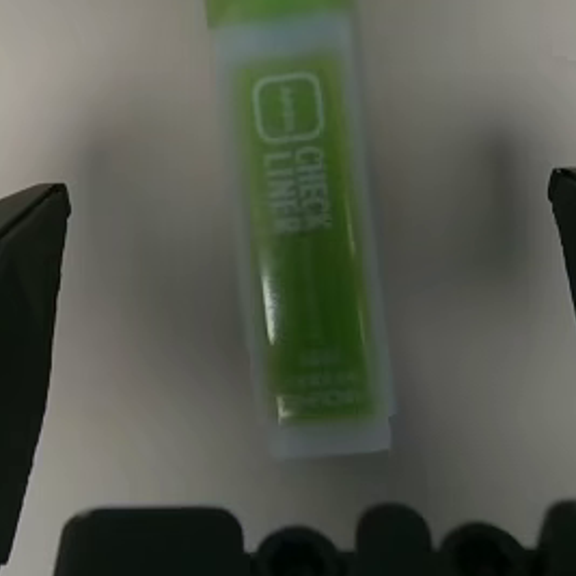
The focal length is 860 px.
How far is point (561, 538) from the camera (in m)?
0.060
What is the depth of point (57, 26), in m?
0.158
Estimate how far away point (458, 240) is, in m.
0.150
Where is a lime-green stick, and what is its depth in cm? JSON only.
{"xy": [298, 221], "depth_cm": 14.2}
